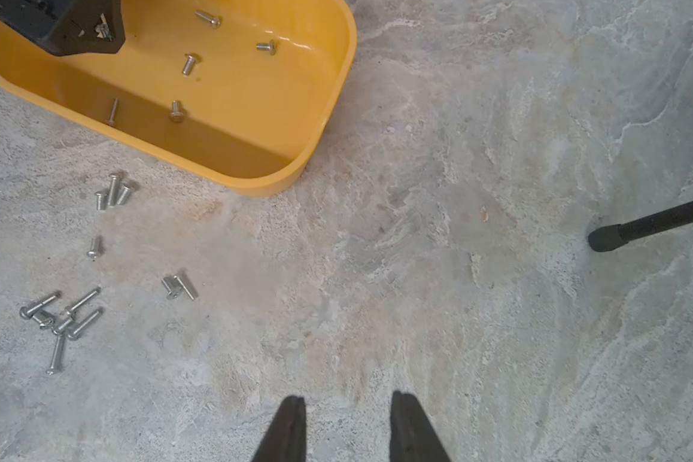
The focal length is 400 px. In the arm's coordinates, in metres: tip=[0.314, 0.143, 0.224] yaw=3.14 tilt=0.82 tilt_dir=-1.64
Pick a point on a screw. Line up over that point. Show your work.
Screw: pixel (32, 307)
Spot straight below the gripper: (329, 366)
Gap right in the image ≈ -0.213 m
Gap up in the image ≈ 0.036 m
Image right, in the arm's axes = (cos(yaw), sin(yaw)) = (cos(3.14), sin(3.14)) = (-1.000, 0.002)
Image up, in the arm's axes = (-sin(yaw), cos(yaw)) = (-0.002, -1.000)
Move = gap right * image right + gap up * image up = -0.213 * (-1.000, 0.002) + 0.036 * (-0.002, -1.000) = (0.213, -0.036) m
Goal = tip + move = (0.314, 0.143) + (0.213, -0.036) = (0.527, 0.107) m
Distance to move = sqrt(0.213^2 + (-0.036)^2) = 0.216 m
Lined up already (within 0.02 m)? 0.216 >= 0.02, so no
